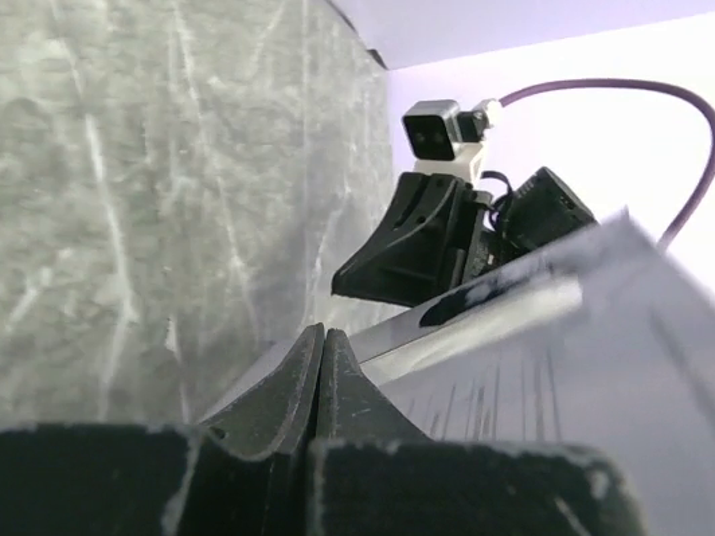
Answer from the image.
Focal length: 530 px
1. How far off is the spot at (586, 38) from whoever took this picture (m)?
0.787 m
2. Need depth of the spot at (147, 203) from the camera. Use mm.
283 mm
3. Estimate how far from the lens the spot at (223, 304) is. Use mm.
348 mm
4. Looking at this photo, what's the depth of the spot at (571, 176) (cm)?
81.6 cm
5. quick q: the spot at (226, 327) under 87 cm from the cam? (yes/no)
yes
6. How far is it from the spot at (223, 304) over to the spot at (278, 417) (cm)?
27.5 cm
